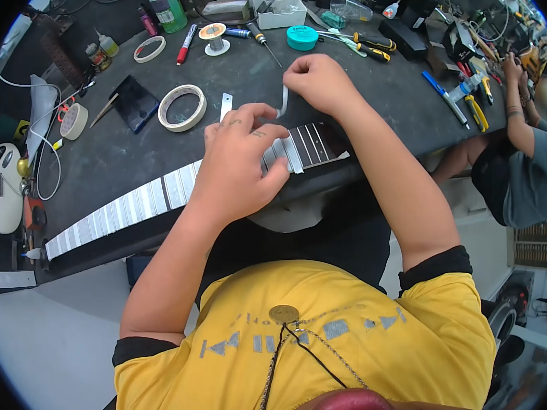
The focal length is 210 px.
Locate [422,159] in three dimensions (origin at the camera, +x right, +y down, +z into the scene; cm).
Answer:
(92.0, -28.4, 104.3)

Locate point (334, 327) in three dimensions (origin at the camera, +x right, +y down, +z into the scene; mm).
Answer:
(77, 157, 228)

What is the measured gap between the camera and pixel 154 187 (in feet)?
0.924

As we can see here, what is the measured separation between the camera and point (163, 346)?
20.2 centimetres

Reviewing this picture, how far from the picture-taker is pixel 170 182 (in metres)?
0.284

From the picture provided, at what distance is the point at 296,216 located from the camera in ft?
3.489

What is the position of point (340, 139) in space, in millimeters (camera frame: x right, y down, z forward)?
(106, -103, 309)

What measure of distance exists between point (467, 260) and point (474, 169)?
2.860 ft

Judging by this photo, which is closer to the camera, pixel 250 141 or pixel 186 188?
pixel 250 141

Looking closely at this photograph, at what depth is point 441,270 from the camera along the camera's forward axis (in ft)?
0.668

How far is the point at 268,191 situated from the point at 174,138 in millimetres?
216

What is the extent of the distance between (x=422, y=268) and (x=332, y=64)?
0.314 metres

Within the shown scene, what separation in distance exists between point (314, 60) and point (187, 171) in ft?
0.796

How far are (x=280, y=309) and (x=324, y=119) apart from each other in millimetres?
304

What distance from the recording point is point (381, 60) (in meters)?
0.339

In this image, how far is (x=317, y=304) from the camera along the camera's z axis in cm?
29.7

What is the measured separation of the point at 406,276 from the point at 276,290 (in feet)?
0.697

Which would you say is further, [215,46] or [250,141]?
[215,46]

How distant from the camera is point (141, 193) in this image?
28.0cm

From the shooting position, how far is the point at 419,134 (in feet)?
1.091
